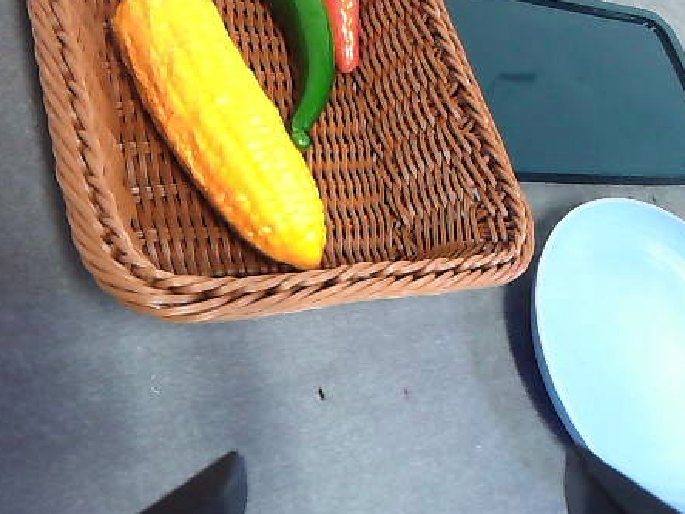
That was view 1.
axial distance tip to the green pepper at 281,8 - 0.29 m
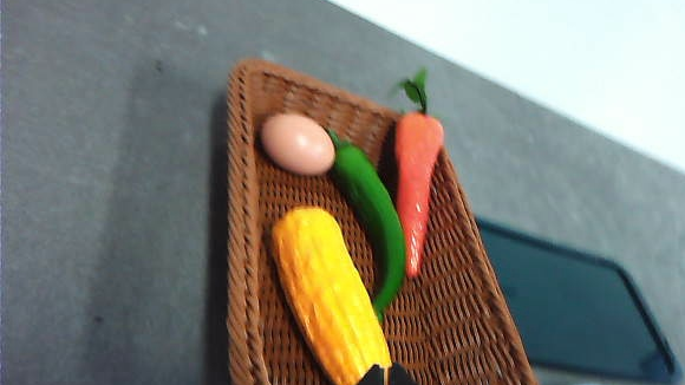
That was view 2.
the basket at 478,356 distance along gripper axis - 0.21 m
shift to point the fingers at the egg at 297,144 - left: 0.07 m, up: 0.00 m
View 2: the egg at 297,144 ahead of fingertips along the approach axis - 0.30 m
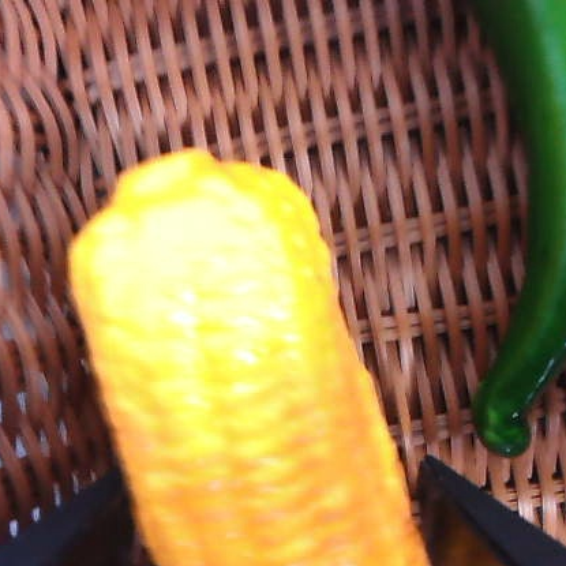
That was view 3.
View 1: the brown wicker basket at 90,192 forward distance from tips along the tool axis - 0.12 m
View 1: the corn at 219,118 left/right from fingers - left: 0.08 m
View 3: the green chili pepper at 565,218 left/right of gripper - right
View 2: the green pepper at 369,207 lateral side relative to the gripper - left
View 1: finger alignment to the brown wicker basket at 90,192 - left: 0.11 m, up: 0.02 m
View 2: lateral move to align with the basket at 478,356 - right: 0.06 m
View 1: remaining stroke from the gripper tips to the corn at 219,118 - 0.18 m
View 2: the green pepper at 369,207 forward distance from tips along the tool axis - 0.30 m
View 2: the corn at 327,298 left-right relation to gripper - left
